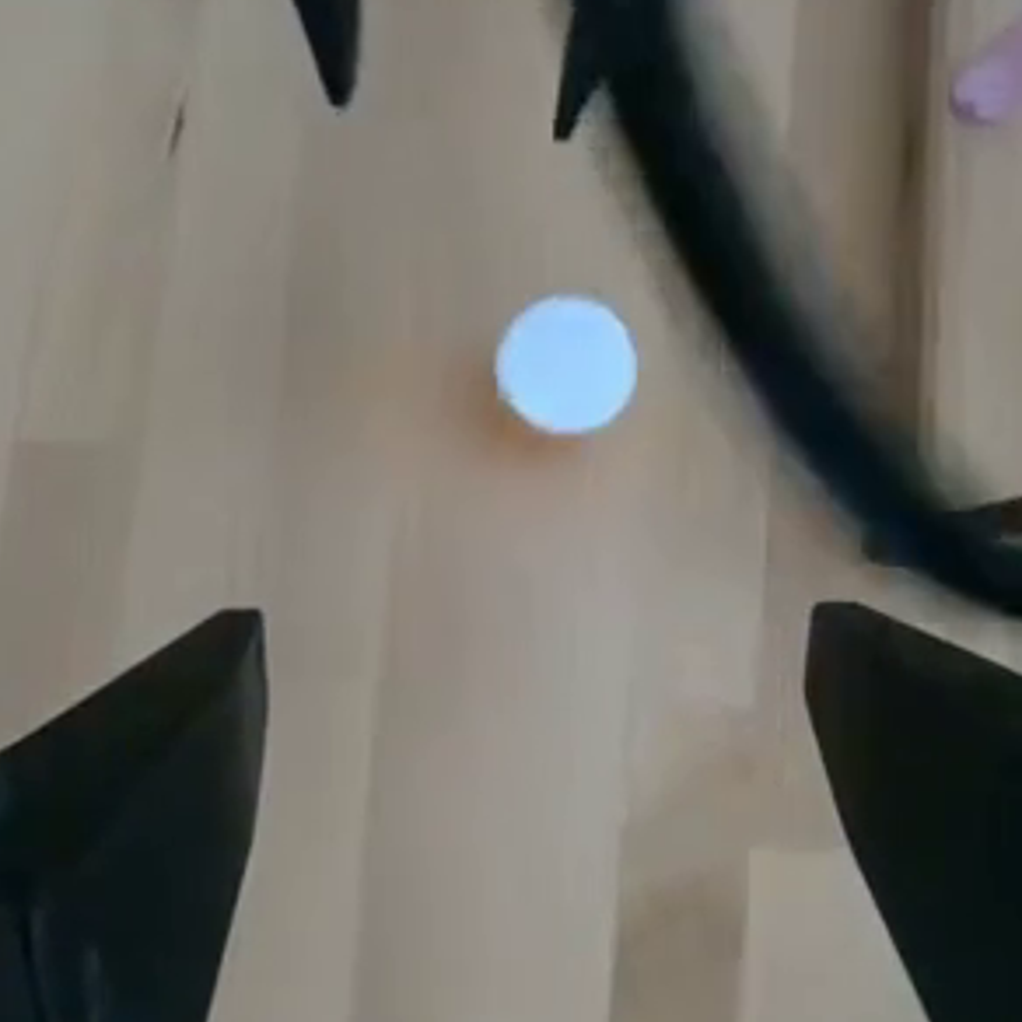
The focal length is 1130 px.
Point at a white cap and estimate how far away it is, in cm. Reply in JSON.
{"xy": [568, 348], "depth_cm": 36.5}
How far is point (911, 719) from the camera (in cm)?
8.6
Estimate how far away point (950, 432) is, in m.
0.391
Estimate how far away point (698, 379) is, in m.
0.436
